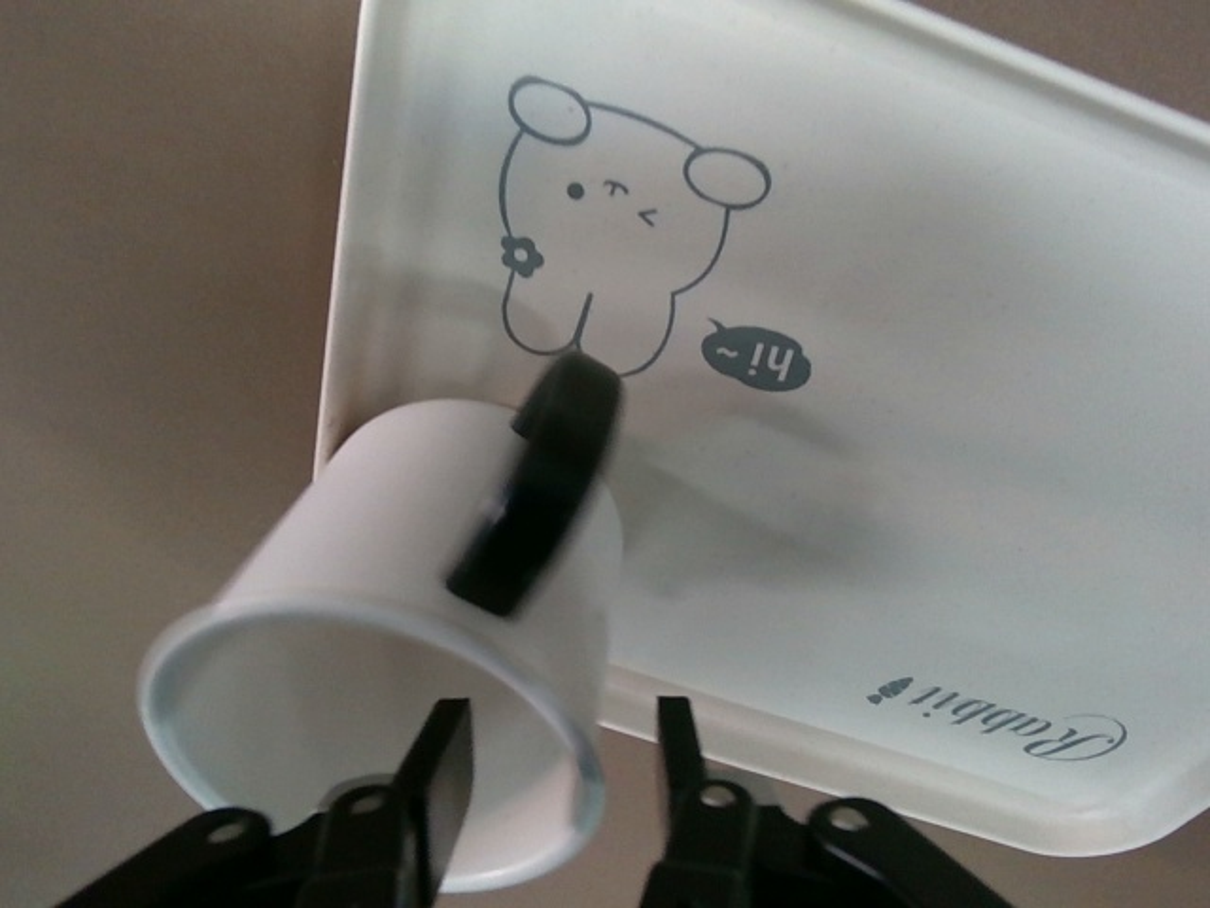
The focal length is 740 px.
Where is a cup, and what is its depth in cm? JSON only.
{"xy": [397, 594], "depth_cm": 13.0}
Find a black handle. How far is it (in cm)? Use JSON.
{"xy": [564, 420], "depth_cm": 12.5}
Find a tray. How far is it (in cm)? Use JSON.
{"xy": [883, 260], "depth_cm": 16.7}
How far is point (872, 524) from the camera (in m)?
0.21
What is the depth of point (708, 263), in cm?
17.3
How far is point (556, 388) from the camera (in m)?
0.14
